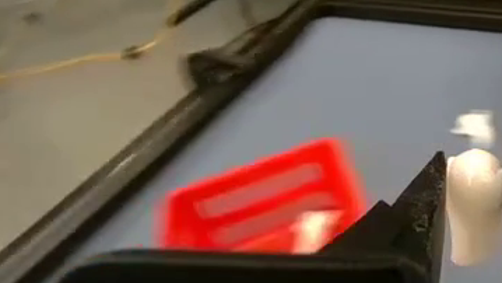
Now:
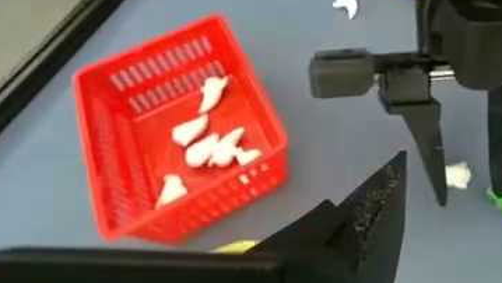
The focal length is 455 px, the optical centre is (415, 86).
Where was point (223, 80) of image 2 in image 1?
[323, 214]
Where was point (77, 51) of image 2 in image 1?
[173, 160]
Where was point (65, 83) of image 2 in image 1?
[149, 201]
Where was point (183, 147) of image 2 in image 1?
out of view
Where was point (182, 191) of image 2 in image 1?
out of view
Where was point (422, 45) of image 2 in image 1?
out of view
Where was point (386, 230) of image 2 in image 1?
on the gripper
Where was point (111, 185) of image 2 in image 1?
out of view
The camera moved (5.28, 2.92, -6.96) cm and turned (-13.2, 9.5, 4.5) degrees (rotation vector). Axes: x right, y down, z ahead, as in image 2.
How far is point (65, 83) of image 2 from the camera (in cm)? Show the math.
In image 1: (149, 201)
Lens distortion: too large to triangulate
Depth by eye ≈ 39.7 cm
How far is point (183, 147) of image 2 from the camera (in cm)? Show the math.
In image 1: out of view, so can't triangulate
Depth by eye ≈ 34.4 cm
